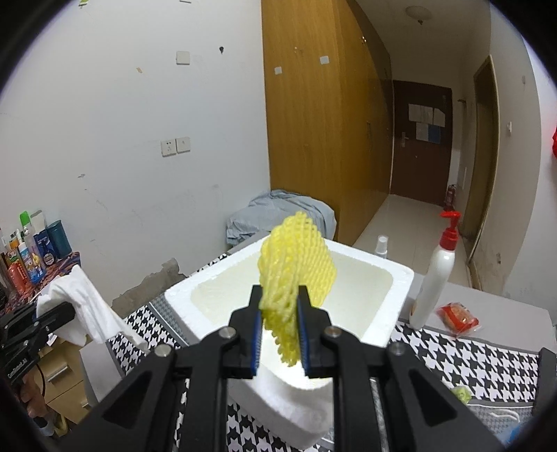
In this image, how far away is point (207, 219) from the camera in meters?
1.267

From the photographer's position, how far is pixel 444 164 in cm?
256.4

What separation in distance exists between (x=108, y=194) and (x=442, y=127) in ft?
13.335

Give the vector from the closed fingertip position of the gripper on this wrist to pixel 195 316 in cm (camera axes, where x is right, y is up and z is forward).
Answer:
(-6.6, -2.5, 1.9)

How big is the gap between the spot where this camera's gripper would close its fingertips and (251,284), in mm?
114

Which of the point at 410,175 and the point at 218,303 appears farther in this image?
the point at 410,175

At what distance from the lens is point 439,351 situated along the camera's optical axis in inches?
9.06

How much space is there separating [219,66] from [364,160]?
1.411 metres

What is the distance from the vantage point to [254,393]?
0.096 meters

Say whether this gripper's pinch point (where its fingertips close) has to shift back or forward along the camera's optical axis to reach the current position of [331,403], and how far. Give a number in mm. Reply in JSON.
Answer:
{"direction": "back", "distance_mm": 44}

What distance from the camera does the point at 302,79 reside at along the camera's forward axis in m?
1.130

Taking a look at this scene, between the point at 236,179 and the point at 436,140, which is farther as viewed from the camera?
the point at 436,140

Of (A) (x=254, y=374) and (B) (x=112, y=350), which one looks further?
(B) (x=112, y=350)

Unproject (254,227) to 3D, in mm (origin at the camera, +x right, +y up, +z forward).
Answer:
(-144, 51, 1245)

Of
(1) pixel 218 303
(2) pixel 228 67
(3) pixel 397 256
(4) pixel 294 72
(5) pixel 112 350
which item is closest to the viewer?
(1) pixel 218 303

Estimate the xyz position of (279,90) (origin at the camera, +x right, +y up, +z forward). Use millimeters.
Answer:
(3, 1039, 1263)

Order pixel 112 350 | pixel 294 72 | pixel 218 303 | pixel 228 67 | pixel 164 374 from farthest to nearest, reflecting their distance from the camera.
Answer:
1. pixel 294 72
2. pixel 228 67
3. pixel 112 350
4. pixel 218 303
5. pixel 164 374

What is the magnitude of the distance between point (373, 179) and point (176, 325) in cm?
234.6

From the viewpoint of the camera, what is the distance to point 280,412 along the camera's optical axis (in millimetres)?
84

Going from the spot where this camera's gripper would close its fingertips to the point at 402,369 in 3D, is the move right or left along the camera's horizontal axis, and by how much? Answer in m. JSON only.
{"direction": "right", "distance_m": 0.041}

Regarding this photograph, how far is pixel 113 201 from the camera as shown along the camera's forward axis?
0.770 m

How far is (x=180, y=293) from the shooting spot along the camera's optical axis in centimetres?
17.2

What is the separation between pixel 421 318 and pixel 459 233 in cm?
275.0

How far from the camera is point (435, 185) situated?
2.810 m

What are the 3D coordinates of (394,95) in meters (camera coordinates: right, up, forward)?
(1.919, 2.351, 2.582)

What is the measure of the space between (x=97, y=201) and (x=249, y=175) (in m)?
1.017

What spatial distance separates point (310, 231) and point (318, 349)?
0.322 ft
